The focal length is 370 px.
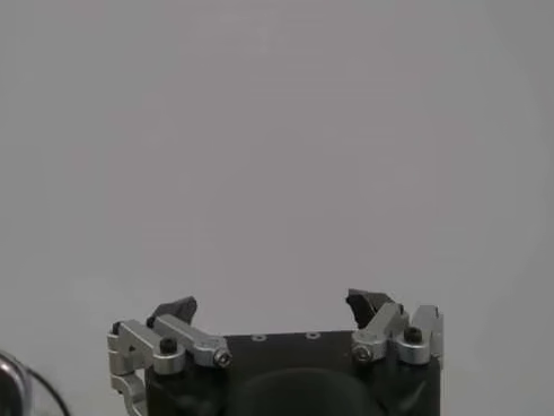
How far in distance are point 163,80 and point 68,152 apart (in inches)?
6.46

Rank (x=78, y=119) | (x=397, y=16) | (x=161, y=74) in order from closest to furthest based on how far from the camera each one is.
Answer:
1. (x=397, y=16)
2. (x=161, y=74)
3. (x=78, y=119)

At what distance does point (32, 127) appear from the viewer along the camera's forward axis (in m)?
0.493

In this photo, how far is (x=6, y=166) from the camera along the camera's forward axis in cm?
51.2

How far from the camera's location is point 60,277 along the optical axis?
1.614 ft

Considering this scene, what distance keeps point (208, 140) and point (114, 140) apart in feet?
0.415

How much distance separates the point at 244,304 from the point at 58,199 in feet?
0.940

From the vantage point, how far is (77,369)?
1.653 feet

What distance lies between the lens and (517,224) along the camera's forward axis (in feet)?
1.233

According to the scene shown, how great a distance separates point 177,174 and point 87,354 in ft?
0.957

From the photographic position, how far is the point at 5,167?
1.683 feet

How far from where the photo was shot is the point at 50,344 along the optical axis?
51.6 centimetres

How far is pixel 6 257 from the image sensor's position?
0.524 m

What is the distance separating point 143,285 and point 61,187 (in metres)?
0.173

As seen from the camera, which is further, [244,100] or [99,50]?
[99,50]

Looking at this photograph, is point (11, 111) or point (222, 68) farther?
point (11, 111)

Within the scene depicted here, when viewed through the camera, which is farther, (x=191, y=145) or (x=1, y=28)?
(x=1, y=28)

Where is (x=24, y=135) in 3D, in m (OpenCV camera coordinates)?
(-0.355, -0.102, 0.498)

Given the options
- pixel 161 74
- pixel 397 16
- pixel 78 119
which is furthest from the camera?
pixel 78 119

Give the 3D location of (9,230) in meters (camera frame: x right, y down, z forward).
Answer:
(-0.392, 0.032, 0.516)

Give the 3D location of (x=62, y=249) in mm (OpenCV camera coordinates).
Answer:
(-290, 56, 482)

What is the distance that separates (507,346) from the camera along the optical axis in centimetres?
38.4
